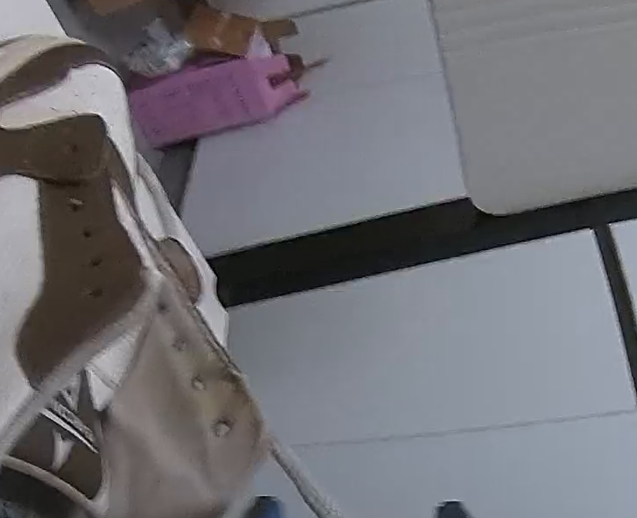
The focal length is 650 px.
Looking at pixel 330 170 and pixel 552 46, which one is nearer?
pixel 552 46

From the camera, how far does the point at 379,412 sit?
75.2cm

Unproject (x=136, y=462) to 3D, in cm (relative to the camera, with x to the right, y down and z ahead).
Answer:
(-5.5, 5.9, 18.2)

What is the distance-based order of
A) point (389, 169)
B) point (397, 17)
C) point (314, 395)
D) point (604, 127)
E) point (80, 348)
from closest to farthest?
point (80, 348) → point (604, 127) → point (314, 395) → point (389, 169) → point (397, 17)

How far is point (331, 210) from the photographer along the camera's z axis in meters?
1.01

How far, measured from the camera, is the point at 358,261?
1.457ft

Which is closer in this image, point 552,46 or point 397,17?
point 552,46

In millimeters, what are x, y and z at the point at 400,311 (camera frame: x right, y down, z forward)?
(105, 67, 841)

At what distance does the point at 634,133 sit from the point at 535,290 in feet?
1.48

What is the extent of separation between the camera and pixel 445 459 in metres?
0.69

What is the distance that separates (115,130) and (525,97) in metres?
0.23

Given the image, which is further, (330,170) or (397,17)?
(397,17)

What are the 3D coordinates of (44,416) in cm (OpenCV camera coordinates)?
(-6.7, 3.6, 14.7)

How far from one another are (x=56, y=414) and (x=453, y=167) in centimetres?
89.6

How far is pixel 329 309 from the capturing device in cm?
88.1

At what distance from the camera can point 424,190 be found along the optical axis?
97.8cm

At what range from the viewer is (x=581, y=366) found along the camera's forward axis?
710 millimetres

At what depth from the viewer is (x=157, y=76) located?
114.2cm

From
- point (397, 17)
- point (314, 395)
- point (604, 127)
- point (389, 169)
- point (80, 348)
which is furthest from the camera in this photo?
point (397, 17)

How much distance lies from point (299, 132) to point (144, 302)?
3.449 feet

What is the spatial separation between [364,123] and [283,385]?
0.51 meters

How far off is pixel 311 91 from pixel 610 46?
3.103 feet

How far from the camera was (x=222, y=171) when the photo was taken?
1162 mm
